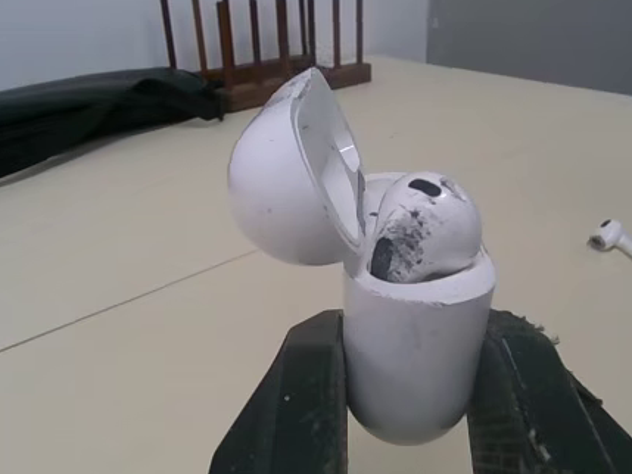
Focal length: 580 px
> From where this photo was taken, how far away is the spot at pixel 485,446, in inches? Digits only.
2.9
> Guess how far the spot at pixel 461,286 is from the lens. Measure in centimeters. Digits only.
7.1
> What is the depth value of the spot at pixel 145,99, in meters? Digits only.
0.490
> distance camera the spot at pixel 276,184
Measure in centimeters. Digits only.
6.9
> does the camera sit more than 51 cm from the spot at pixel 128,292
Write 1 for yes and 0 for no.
0
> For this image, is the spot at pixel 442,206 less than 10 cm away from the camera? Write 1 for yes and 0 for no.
1
